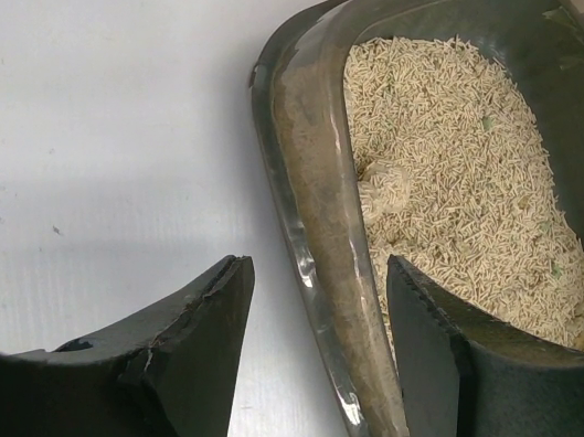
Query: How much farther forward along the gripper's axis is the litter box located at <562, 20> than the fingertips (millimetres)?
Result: Roughly 221 mm.
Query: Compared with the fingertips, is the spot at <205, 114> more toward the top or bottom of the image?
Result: The spot at <205, 114> is closer to the top edge than the fingertips.
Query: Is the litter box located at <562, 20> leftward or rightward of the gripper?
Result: Right, no doubt.
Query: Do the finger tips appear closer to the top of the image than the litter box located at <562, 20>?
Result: No.
